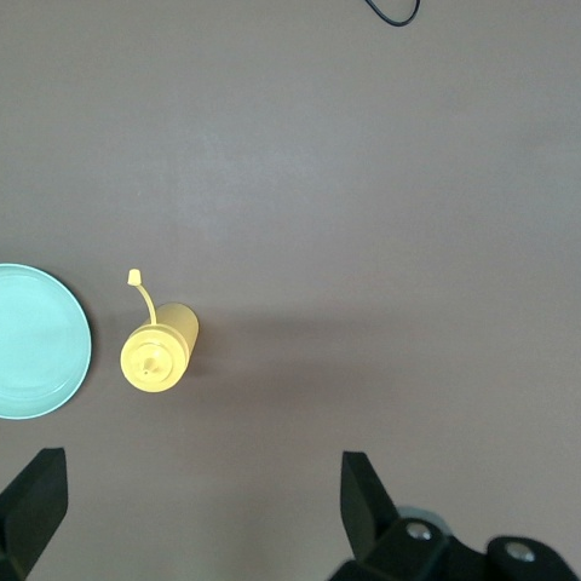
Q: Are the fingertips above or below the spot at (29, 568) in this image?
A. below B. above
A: B. above
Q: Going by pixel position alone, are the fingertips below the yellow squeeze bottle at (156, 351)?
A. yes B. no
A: A. yes
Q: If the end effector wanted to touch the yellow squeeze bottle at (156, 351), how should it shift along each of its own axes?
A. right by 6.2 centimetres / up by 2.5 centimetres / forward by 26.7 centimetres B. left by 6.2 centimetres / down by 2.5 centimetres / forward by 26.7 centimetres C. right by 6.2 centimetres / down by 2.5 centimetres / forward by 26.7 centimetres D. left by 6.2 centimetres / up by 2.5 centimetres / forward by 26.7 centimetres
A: B. left by 6.2 centimetres / down by 2.5 centimetres / forward by 26.7 centimetres
